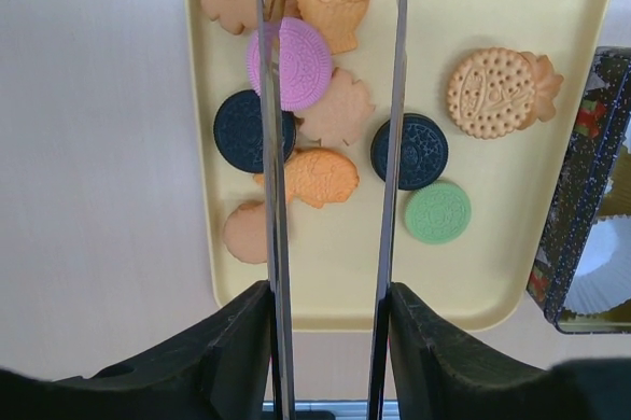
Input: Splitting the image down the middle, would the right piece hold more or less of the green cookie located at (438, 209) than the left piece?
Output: more
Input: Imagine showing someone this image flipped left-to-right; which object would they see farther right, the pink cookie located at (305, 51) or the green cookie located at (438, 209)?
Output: the pink cookie
